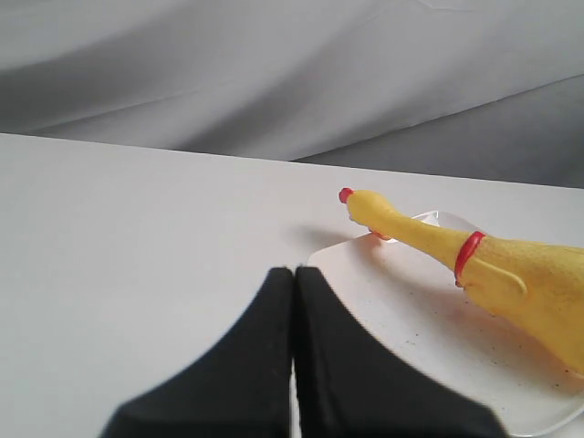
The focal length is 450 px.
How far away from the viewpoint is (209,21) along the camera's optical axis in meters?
0.556

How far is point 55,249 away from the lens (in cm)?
36.7

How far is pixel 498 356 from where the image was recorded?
1.067 ft

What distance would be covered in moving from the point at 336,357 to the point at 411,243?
31.5 centimetres

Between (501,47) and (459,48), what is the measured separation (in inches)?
2.74

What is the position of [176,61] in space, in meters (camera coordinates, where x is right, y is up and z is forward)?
(-0.144, 0.174, 0.571)

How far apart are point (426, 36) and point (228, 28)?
0.281m

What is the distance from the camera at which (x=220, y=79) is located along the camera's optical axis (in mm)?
595

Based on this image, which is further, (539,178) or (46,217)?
(539,178)

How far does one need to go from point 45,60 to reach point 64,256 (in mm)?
301

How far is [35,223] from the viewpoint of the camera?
15.59 inches

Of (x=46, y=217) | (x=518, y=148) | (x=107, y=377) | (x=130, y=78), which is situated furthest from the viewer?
(x=518, y=148)

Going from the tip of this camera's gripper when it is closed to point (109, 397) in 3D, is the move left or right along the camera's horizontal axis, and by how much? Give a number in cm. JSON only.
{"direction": "left", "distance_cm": 10.5}

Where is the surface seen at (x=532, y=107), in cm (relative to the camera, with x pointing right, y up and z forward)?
(39.9, 15.1, 74.8)

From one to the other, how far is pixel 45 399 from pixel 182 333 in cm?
8.4

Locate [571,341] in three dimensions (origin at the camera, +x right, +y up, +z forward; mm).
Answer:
(181, -92, 292)

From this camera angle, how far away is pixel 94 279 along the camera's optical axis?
1.120ft

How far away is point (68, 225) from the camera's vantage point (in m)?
0.398

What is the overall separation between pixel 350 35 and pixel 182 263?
15.79 inches

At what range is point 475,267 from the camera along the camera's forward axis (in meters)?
0.329

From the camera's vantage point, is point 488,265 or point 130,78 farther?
point 130,78

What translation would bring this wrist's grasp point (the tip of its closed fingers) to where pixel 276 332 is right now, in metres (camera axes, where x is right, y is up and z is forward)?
(-0.004, 0.007, -0.037)

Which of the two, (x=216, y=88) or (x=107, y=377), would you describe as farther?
(x=216, y=88)

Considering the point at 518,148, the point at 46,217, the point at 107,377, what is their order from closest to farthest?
the point at 107,377 < the point at 46,217 < the point at 518,148

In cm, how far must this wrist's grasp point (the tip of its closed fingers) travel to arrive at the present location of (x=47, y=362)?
22.4

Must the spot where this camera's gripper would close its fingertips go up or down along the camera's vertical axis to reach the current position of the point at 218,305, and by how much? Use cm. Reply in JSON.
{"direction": "down", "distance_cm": 4.6}

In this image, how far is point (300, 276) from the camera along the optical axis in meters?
0.110
